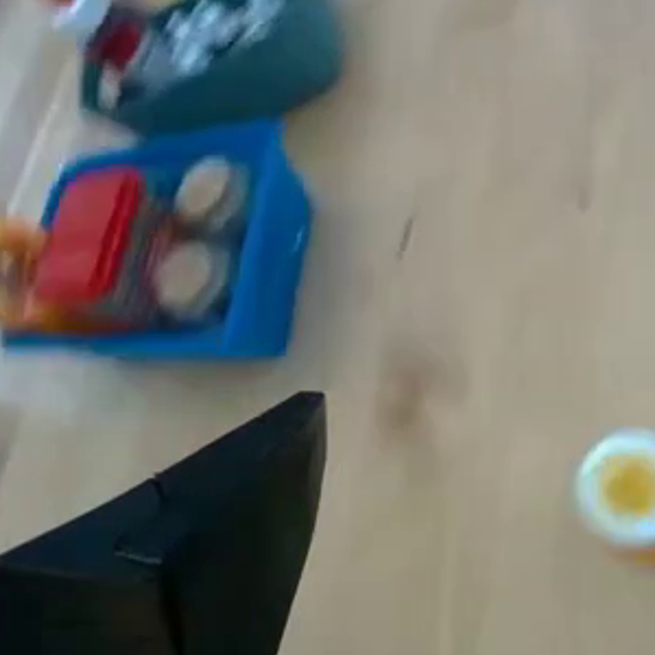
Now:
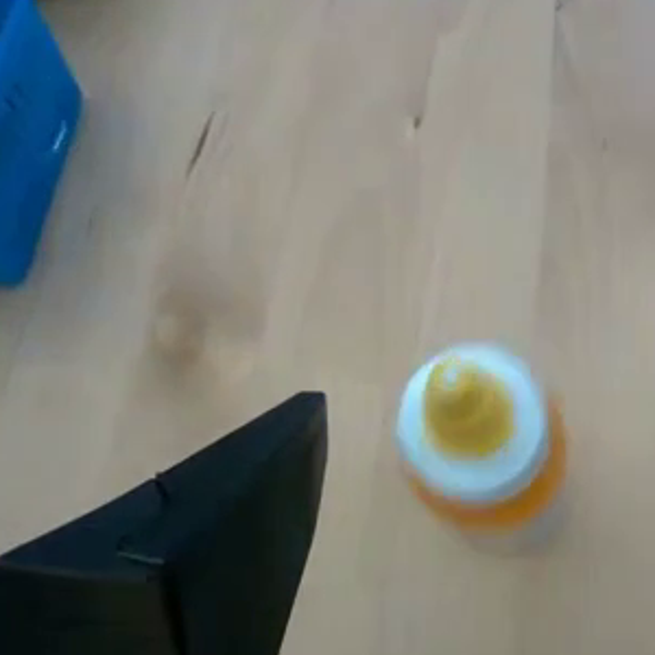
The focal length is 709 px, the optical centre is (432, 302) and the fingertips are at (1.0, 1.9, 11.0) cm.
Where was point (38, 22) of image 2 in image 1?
[283, 160]
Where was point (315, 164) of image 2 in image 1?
[497, 249]
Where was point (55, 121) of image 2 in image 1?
[298, 226]
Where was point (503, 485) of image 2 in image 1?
out of view
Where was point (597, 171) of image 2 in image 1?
out of view
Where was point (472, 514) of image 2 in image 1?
[641, 555]
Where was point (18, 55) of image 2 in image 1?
[273, 192]
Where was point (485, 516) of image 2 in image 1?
[651, 557]
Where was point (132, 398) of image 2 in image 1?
[368, 451]
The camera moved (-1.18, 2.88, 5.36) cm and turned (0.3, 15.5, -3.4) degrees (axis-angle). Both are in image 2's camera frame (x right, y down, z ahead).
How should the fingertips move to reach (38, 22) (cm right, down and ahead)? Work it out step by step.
In image 1: (283, 160)
Lens distortion: small
With the camera's turn undone = (283, 160) rotated by (-0.3, -15.5, 3.4) degrees = (75, 134)
Parallax in y = 134 - 22 = 112 px
Pixels from centre = 134 - 302 = -168 px
Depth = (focal length * move down - pixels from centre * move ahead) / parallax = (709 * 2.88 - (-168) * 5.36) / 112 = (2041.92 - (-900.48)) / 112 = 2942.4 / 112 = 26.3 cm
Right of the camera: about -14.8 cm
Down from the camera: about -10.4 cm
From the fingertips = (right, down, depth) - fingertips = (-14.8, -10.4, 26.3) - (1.0, 1.9, 11.0) = (-15.8, -12.3, 15.3) cm
Between the fingers? no
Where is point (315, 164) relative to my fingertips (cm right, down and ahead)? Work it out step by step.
In image 1: (497, 249)
Lens distortion: small
With the camera's turn undone = (497, 249) rotated by (-0.3, -15.5, 3.4) degrees = (307, 250)
Parallax in y = 250 - 164 = 86 px
Pixels from centre = 250 - 302 = -52 px
Depth = (focal length * move down - pixels from centre * move ahead) / parallax = (709 * 2.88 - (-52) * 5.36) / 86 = (2041.92 - (-278.72)) / 86 = 2320.64 / 86 = 27.0 cm
Right of the camera = (x - centre x) * depth / focal length = (315 - 432) * 27.0 / 709 = -4.5 cm
Down from the camera = (y - centre y) * depth / focal length = (164 - 302) * 27.0 / 709 = -5.3 cm
From the fingertips = (right, down, depth) - fingertips = (-4.5, -5.3, 27.0) - (1.0, 1.9, 11.0) = (-5.5, -7.2, 16.0) cm
Between the fingers? no
